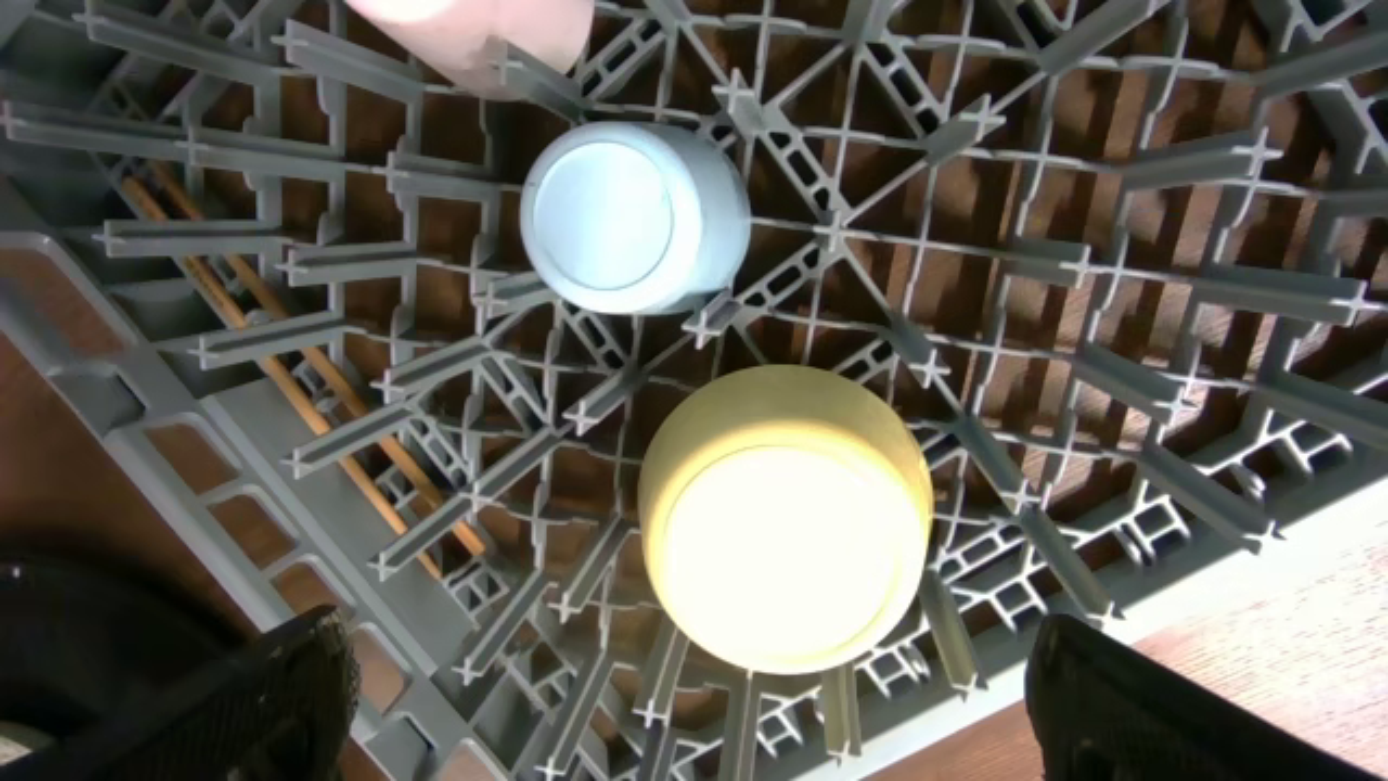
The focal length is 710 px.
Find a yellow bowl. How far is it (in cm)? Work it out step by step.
Location: (788, 500)
Opposite edges: (786, 367), (786, 673)
Apparent span = 673 − 367 = 306 px
Actual span ≈ 11.2 cm
Depth = focal length × actual span / apparent span = 710 × 11.2 / 306 = 26.0 cm
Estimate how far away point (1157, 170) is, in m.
0.252
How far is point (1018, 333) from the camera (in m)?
0.304
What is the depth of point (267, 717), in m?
0.076
